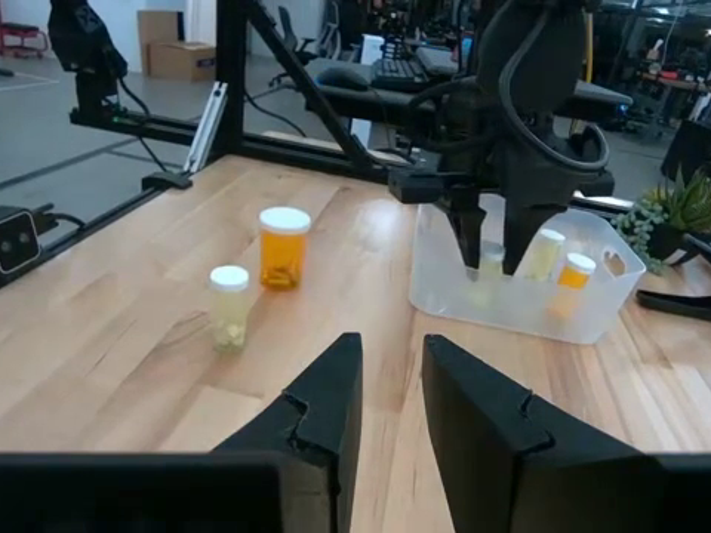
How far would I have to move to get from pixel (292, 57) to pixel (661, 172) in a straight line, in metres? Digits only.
3.936
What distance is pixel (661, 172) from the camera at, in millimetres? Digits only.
3723
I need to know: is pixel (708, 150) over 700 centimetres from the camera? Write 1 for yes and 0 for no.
0
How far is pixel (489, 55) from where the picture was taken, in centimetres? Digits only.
28.4
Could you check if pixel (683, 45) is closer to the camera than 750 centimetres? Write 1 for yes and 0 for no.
1
